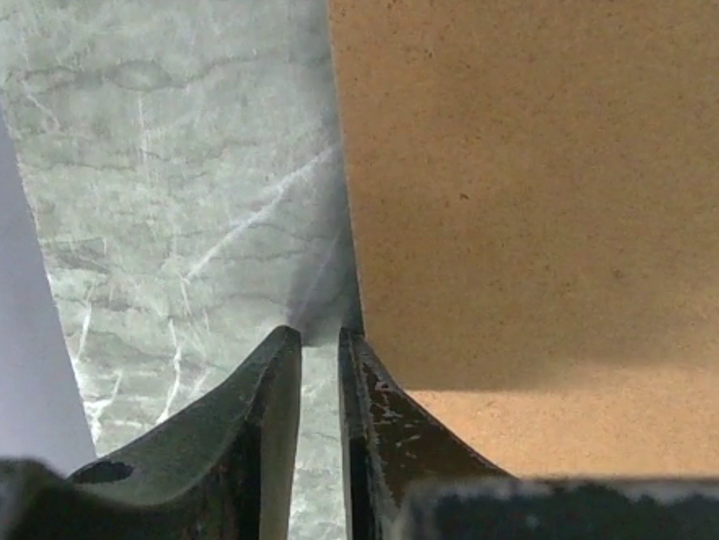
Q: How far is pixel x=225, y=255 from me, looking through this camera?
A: 14.6 cm.
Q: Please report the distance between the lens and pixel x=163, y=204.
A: 14.3 cm.
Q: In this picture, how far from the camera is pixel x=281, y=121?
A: 12.6 cm.
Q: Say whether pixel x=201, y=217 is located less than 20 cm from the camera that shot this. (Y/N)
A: Y.
